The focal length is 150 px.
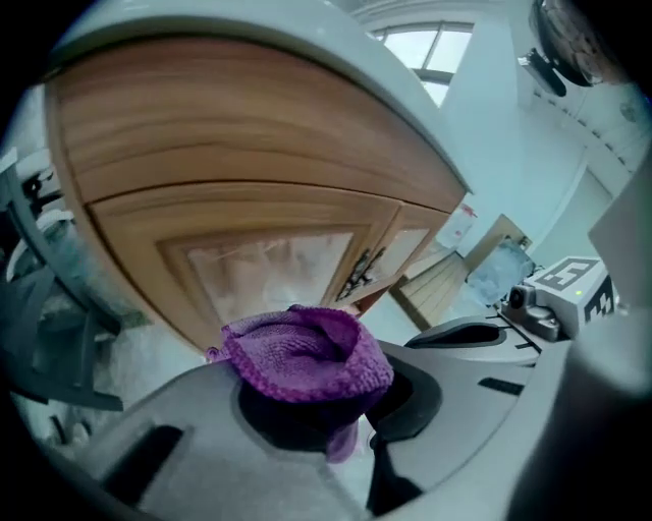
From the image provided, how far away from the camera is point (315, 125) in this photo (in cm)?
7.4

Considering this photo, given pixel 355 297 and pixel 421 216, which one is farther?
pixel 355 297

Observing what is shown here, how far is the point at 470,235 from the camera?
6.214 ft

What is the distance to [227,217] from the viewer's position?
0.300ft

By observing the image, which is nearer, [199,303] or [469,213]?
[199,303]

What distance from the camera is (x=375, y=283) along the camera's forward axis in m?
0.39

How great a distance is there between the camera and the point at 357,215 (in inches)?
6.24

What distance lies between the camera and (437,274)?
1.30 meters

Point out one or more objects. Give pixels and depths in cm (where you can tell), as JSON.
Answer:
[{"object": "sink cabinet", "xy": [243, 204], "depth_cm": 9.1}, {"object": "bunched purple cloth", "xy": [306, 351]}]

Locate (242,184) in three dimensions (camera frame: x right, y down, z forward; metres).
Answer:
(-0.053, -0.048, 0.082)

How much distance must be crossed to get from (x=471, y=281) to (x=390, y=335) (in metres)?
1.71

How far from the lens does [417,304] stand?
925mm

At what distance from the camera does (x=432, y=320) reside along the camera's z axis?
2.863 ft

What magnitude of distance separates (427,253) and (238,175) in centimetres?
154.7

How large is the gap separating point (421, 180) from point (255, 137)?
0.19 m

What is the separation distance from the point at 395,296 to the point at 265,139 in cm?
111.0

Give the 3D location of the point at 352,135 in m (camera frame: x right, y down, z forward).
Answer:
(0.016, -0.090, 0.090)

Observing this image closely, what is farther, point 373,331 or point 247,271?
point 373,331
